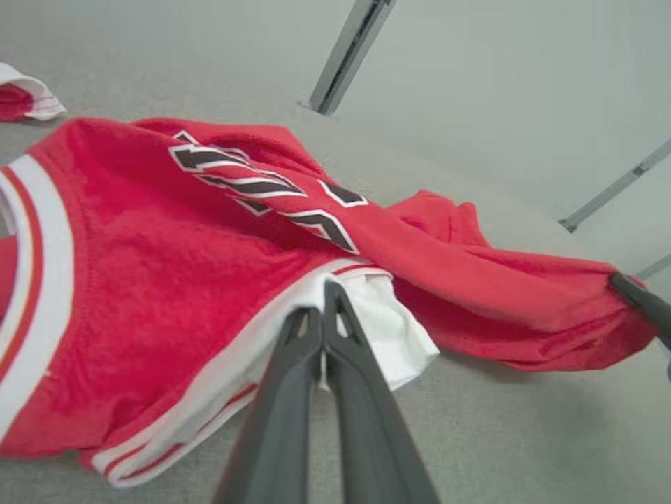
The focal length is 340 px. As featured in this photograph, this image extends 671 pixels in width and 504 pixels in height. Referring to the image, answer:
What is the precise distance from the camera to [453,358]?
0.264 m

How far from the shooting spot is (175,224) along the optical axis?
15.5 centimetres

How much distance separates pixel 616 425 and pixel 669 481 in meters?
0.074

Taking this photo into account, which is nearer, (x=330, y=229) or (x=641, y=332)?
(x=330, y=229)

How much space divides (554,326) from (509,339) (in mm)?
30

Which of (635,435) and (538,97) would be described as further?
(538,97)

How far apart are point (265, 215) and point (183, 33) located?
0.627m

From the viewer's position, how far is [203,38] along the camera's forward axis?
0.623 meters

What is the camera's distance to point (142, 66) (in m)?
0.323

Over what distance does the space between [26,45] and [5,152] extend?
0.475 feet

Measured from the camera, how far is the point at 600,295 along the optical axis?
0.792ft

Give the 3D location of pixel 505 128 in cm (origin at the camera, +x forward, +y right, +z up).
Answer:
(88.9, 43.5, 31.6)

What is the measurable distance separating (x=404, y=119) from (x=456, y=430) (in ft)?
2.421

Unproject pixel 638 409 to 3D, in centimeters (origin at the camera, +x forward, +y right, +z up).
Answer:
(36.8, 34.1, -17.7)

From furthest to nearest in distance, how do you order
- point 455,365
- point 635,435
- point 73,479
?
point 635,435
point 455,365
point 73,479

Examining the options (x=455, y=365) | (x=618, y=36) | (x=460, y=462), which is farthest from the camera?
(x=618, y=36)

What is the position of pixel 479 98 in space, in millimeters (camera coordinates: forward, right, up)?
(812, 335, 358)

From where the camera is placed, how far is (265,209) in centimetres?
16.7

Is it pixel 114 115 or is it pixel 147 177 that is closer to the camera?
pixel 147 177

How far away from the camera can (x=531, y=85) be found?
2.662 ft

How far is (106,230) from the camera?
0.136 metres

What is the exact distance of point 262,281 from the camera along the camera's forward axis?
15.9cm

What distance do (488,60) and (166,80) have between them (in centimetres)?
69.4
